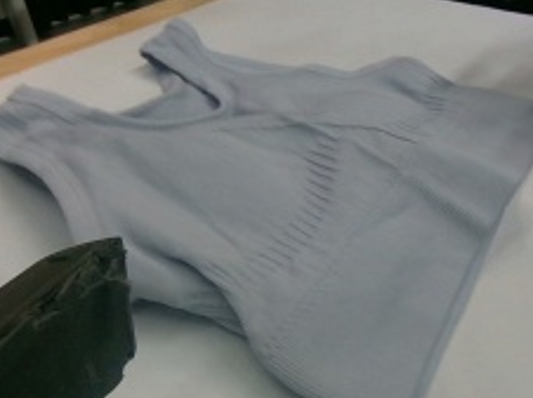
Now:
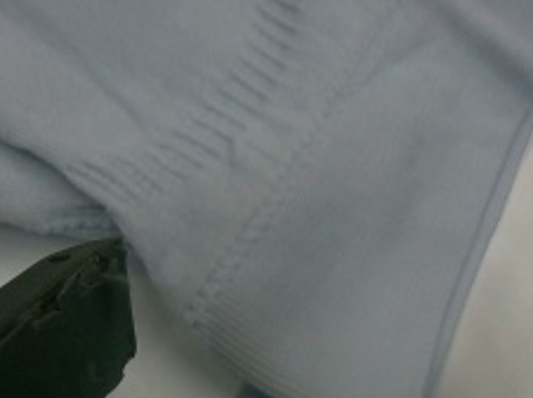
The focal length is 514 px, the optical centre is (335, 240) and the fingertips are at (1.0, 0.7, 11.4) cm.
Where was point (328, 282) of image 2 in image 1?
[349, 339]
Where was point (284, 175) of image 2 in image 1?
[322, 277]
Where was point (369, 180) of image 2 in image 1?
[374, 282]
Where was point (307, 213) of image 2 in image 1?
[336, 298]
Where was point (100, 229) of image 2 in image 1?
[213, 305]
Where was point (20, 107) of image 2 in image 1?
[177, 236]
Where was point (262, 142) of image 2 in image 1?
[309, 259]
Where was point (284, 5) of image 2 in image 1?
[322, 187]
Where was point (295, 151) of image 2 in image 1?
[329, 265]
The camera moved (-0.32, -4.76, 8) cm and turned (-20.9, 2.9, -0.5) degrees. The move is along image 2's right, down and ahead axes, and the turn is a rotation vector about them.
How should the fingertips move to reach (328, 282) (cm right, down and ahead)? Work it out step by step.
Same point in image 1: (349, 339)
Lens distortion: small
Corrected for the turn = (349, 339) rotated by (20.9, -2.9, 0.5) degrees = (323, 149)
Parallax in y = 149 - 282 = -133 px
Pixels from centre = 149 - 240 = -91 px
Depth = (focal length * move down - pixels from centre * move ahead) / parallax = (514 * (-4.76) - (-91) * 8) / (-133) = (-2446.64 - (-728)) / (-133) = -1718.64 / (-133) = 12.9 cm
Right of the camera = (x - centre x) * depth / focal length = (328 - 335) * 12.9 / 514 = -0.2 cm
Down from the camera = (y - centre y) * depth / focal length = (282 - 240) * 12.9 / 514 = 1.1 cm
From the fingertips = (right, down, depth) - fingertips = (-0.2, 1.1, 12.9) - (1.0, 0.7, 11.4) = (-1.2, 0.4, 1.5) cm
Is that point where the fingertips would close? maybe
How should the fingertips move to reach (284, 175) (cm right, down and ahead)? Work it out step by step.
Same point in image 1: (322, 277)
Lens distortion: small
Corrected for the turn = (322, 277) rotated by (20.9, -2.9, 0.5) degrees = (295, 85)
Parallax in y = 85 - 175 = -90 px
Pixels from centre = 85 - 240 = -155 px
Depth = (focal length * move down - pixels from centre * move ahead) / parallax = (514 * (-4.76) - (-155) * 8) / (-90) = (-2446.64 - (-1240)) / (-90) = -1206.64 / (-90) = 13.4 cm
Right of the camera = (x - centre x) * depth / focal length = (284 - 335) * 13.4 / 514 = -1.3 cm
Down from the camera = (y - centre y) * depth / focal length = (175 - 240) * 13.4 / 514 = -1.7 cm
From the fingertips = (right, down, depth) - fingertips = (-1.3, -1.7, 13.4) - (1.0, 0.7, 11.4) = (-2.3, -2.4, 2.0) cm
Is that point where the fingertips would close? no
